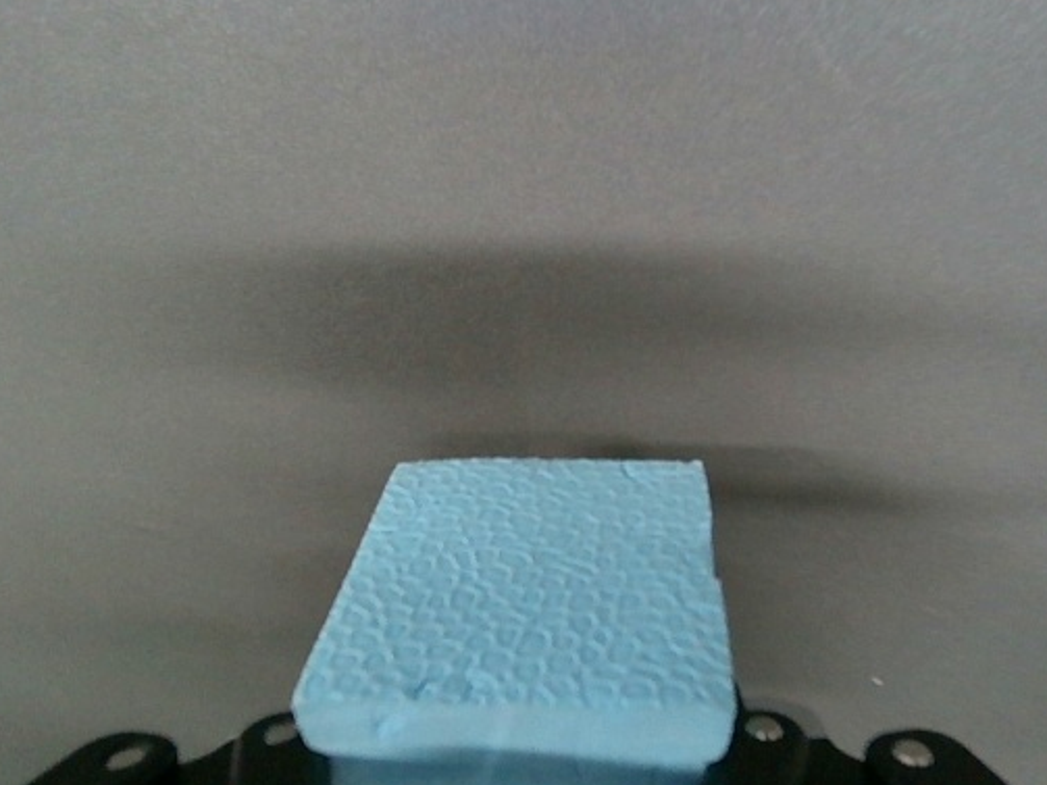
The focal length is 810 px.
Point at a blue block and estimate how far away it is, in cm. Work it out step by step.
Pixel: (527, 604)
Edge pixels: (334, 606), (723, 616)
Apparent size = sqrt((723 - 334)^2 + (616 - 606)^2) = 389 px
Actual size: about 5.5 cm
Depth = focal length * actual size / apparent size = 810 * 5.5 / 389 = 11.5 cm
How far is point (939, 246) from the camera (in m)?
0.159
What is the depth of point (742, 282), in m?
0.168
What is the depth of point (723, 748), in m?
0.099
